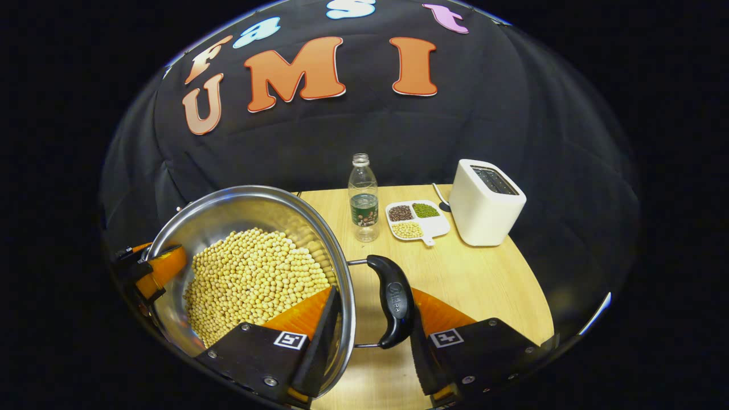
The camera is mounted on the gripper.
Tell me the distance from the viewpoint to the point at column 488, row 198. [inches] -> 11.9
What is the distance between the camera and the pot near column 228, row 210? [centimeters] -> 19.3
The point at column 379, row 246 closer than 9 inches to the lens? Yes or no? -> no
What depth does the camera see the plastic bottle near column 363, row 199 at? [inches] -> 13.9
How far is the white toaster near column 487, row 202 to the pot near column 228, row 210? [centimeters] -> 44.4
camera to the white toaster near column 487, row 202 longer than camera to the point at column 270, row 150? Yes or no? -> no
